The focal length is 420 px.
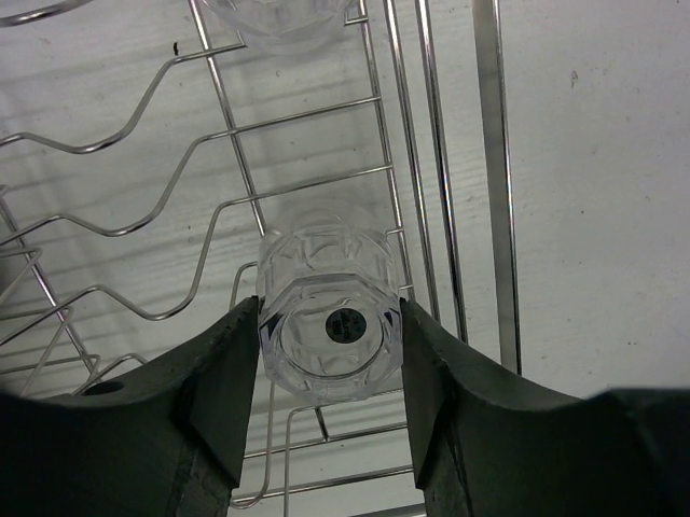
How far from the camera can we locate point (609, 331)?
0.833 feet

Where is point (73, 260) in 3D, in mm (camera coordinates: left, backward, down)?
(149, -223, -1)

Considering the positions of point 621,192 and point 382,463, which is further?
point 382,463

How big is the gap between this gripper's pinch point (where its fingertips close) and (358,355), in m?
0.014

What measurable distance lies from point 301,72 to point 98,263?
0.147m

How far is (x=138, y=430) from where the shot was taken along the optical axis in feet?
0.208

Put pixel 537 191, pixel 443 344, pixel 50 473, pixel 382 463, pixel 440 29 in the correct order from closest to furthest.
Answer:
pixel 50 473 → pixel 443 344 → pixel 440 29 → pixel 537 191 → pixel 382 463

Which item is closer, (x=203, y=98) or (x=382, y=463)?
(x=203, y=98)

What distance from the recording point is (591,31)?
0.191 metres

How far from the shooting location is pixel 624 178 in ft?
0.716

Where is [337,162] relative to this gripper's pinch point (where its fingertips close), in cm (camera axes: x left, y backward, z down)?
(-0.1, -6.1, -7.4)

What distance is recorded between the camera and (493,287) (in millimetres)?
239

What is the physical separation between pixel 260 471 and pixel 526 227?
0.764 ft

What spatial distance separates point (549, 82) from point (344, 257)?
13.9cm

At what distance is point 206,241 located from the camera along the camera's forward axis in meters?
0.222

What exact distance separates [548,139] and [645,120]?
4.9cm

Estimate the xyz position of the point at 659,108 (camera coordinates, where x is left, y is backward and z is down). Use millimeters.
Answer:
(-152, -205, -76)

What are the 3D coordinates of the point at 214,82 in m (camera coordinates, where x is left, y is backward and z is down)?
(0.064, -0.193, -0.083)

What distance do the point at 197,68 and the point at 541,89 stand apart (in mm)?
162

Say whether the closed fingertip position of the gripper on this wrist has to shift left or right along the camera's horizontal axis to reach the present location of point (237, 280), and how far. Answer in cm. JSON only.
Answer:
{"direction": "left", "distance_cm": 5.4}

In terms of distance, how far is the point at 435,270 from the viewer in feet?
0.768

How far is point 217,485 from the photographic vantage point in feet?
0.328

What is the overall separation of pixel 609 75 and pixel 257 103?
169 mm

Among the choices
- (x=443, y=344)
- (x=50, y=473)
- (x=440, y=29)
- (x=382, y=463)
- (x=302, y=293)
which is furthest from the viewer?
(x=382, y=463)

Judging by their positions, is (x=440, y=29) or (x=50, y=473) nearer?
(x=50, y=473)

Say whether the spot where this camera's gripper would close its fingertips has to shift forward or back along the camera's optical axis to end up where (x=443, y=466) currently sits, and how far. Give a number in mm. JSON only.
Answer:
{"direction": "back", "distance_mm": 63}

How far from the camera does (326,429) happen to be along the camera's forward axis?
251mm
